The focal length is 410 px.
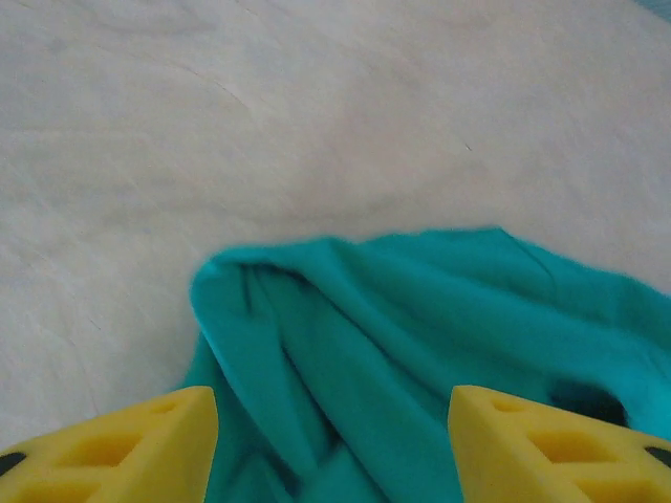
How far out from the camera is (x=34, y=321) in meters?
0.179

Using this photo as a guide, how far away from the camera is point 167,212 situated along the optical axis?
211mm

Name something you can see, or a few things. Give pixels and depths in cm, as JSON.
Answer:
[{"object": "t-shirt", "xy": [398, 334], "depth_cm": 19.5}]

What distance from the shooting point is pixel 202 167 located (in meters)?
0.224

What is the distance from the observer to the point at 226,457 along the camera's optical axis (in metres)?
0.171

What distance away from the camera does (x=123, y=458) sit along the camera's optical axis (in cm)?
7.2

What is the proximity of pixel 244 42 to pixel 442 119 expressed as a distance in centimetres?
14.6

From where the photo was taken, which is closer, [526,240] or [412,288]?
[412,288]

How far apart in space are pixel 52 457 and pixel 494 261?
21.7 cm

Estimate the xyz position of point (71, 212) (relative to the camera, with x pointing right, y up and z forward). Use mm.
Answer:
(-123, 19, 194)

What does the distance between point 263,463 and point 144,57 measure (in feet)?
0.713

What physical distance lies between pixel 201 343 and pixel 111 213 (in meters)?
0.078

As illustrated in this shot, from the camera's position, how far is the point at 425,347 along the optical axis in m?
0.198

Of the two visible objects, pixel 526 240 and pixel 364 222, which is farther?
pixel 526 240

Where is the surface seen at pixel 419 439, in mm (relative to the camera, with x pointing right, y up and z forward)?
(39, -81, 177)

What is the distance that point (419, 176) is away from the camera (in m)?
0.279

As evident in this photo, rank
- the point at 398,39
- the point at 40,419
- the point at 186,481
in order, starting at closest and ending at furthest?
1. the point at 186,481
2. the point at 40,419
3. the point at 398,39

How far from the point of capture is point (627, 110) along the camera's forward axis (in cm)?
39.3
